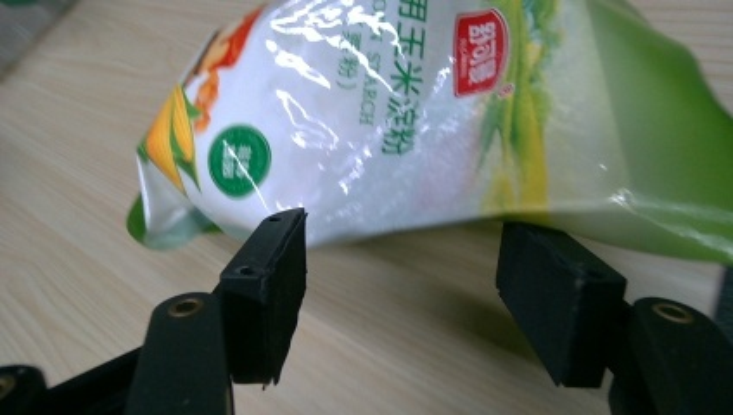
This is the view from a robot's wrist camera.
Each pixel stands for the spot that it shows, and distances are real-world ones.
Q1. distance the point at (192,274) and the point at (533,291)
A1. It comes to 15.5 cm.

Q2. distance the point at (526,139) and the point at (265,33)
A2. It comes to 9.7 cm.

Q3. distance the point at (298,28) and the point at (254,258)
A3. It comes to 9.4 cm.

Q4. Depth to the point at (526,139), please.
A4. Roughly 10.5 cm.

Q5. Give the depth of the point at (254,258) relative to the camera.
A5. It's roughly 7.4 cm from the lens.

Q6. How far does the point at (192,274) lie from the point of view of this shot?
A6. That's 18.0 cm.

